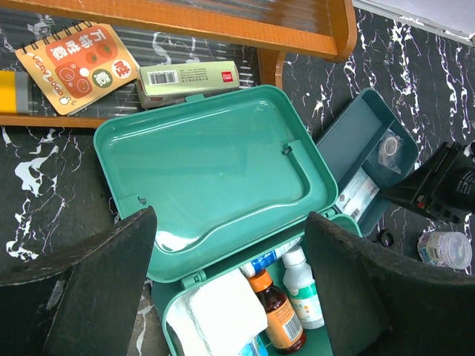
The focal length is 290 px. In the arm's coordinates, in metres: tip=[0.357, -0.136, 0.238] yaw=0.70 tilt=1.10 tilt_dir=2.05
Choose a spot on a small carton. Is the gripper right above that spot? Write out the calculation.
Small carton: pixel (164, 85)
Where the gripper would land: (174, 224)
Offset right in the image ≈ -0.011 m
Offset up in the image ≈ 0.150 m
Image right, in the arm's axes = (cos(yaw), sin(yaw)) = (cos(0.70), sin(0.70)) = (0.765, 0.644)
Image up, in the arm's axes = (-sin(yaw), cos(yaw)) = (-0.644, 0.765)
Move = offset right · image right + offset up · image up = -0.011 · (0.765, 0.644) + 0.150 · (-0.644, 0.765) = (-0.105, 0.108) m
New position = tip + move = (0.357, -0.136) + (-0.105, 0.108) = (0.252, -0.028) m
Distance to move = √((-0.105)² + 0.108²) = 0.151 m
Lined up (within 0.02 m)? 0.151 ≥ 0.02, so no
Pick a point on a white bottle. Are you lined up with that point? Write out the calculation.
White bottle: pixel (299, 282)
Where the gripper would land: (174, 224)
Offset right in the image ≈ 0.168 m
Offset up in the image ≈ -0.067 m
Image right, in the arm's axes = (cos(yaw), sin(yaw)) = (cos(0.70), sin(0.70)) = (0.765, 0.644)
Image up, in the arm's axes = (-sin(yaw), cos(yaw)) = (-0.644, 0.765)
Move = offset right · image right + offset up · image up = 0.168 · (0.765, 0.644) + (-0.067) · (-0.644, 0.765) = (0.172, 0.057) m
New position = tip + move = (0.357, -0.136) + (0.172, 0.057) = (0.529, -0.079) m
Distance to move = √(0.172² + 0.057²) = 0.181 m
Lined up (within 0.02 m)? 0.181 ≥ 0.02, so no
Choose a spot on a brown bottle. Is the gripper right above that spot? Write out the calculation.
Brown bottle: pixel (284, 330)
Where the gripper would land: (174, 224)
Offset right in the image ≈ 0.144 m
Offset up in the image ≈ -0.121 m
Image right, in the arm's axes = (cos(yaw), sin(yaw)) = (cos(0.70), sin(0.70)) = (0.765, 0.644)
Image up, in the arm's axes = (-sin(yaw), cos(yaw)) = (-0.644, 0.765)
Move = offset right · image right + offset up · image up = 0.144 · (0.765, 0.644) + (-0.121) · (-0.644, 0.765) = (0.188, 0.000) m
New position = tip + move = (0.357, -0.136) + (0.188, 0.000) = (0.545, -0.136) m
Distance to move = √(0.188² + 0.000²) = 0.188 m
Lined up (within 0.02 m)? 0.188 ≥ 0.02, so no
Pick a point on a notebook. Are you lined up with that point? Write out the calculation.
Notebook: pixel (79, 63)
Where the gripper would land: (174, 224)
Offset right in the image ≈ -0.101 m
Offset up in the image ≈ 0.180 m
Image right, in the arm's axes = (cos(yaw), sin(yaw)) = (cos(0.70), sin(0.70)) = (0.765, 0.644)
Image up, in the arm's axes = (-sin(yaw), cos(yaw)) = (-0.644, 0.765)
Move = offset right · image right + offset up · image up = -0.101 · (0.765, 0.644) + 0.180 · (-0.644, 0.765) = (-0.193, 0.073) m
New position = tip + move = (0.357, -0.136) + (-0.193, 0.073) = (0.164, -0.063) m
Distance to move = √((-0.193)² + 0.073²) = 0.206 m
Lined up (within 0.02 m)? 0.206 ≥ 0.02, so no
